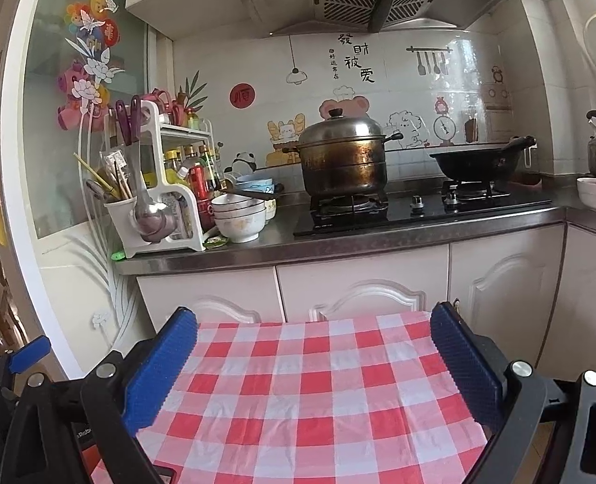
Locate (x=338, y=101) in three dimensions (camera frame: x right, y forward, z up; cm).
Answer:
(15.1, 101.6, 54.0)

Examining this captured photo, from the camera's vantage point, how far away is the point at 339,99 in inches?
39.90

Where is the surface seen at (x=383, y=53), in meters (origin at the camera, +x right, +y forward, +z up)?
(0.333, 0.938, 0.745)

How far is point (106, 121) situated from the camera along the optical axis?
579 mm

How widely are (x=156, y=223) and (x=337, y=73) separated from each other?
0.859 m

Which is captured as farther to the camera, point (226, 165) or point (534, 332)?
point (226, 165)

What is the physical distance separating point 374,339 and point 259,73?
3.353 ft

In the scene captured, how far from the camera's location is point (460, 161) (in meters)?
0.704

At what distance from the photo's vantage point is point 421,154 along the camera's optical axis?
1.045 m

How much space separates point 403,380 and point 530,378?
0.444m

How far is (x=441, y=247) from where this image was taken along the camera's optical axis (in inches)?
24.32

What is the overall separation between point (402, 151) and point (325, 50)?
508 millimetres

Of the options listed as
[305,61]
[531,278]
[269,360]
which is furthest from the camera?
[305,61]

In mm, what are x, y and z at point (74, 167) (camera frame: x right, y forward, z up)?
(-589, 577, 183)

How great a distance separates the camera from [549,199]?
0.608 metres

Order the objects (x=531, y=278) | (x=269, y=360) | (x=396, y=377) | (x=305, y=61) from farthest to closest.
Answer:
(x=305, y=61)
(x=531, y=278)
(x=269, y=360)
(x=396, y=377)

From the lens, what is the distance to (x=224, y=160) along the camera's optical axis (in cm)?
112.0

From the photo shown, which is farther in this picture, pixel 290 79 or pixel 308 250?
pixel 290 79

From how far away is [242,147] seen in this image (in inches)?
43.24

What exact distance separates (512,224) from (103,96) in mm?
1187

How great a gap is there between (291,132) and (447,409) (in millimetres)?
1023

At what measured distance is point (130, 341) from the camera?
0.740 metres

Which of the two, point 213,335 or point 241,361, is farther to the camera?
point 213,335
